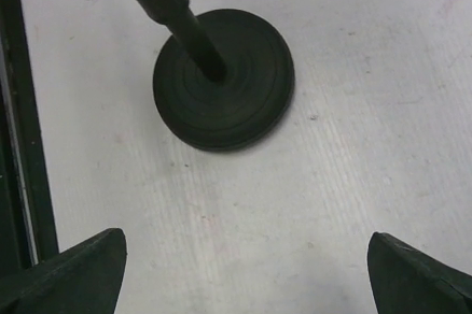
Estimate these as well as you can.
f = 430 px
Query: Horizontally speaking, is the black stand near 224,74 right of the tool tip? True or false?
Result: False
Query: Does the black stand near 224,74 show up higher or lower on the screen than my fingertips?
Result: In the picture, the black stand near 224,74 appears higher than the fingertips.
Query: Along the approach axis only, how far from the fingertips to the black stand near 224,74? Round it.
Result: Looks like 19 centimetres.
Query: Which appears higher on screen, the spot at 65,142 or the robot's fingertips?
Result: In the picture, the spot at 65,142 appears higher than the robot's fingertips.
